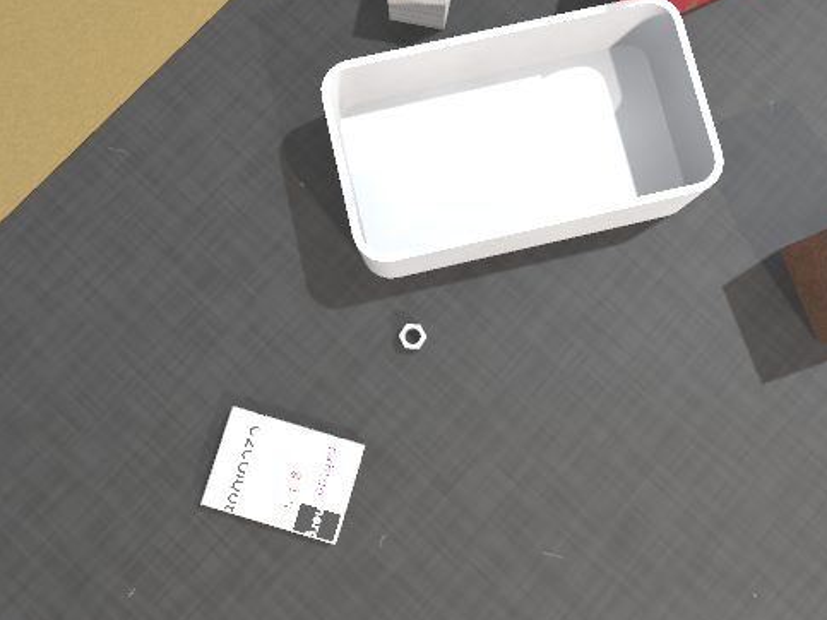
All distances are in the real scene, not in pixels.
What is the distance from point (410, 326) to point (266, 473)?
7.9 cm

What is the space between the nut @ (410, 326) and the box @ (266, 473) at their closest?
4.1 cm

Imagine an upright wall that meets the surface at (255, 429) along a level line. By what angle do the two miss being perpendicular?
0°

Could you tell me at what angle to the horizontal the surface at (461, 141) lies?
0°

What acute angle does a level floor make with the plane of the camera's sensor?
8°

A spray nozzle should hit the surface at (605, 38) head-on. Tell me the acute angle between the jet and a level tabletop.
0°

